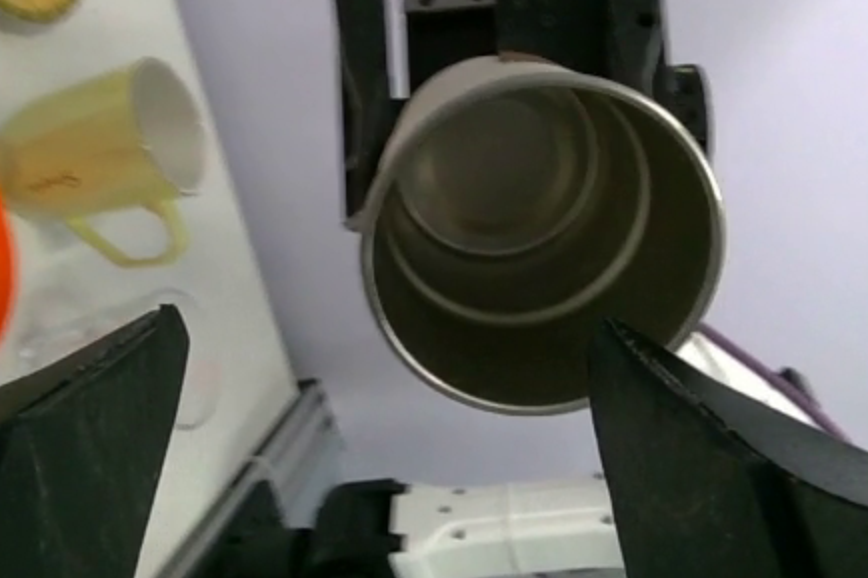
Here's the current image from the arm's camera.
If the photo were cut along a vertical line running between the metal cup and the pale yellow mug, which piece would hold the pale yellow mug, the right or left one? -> left
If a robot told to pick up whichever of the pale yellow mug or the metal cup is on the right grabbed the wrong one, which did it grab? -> the pale yellow mug
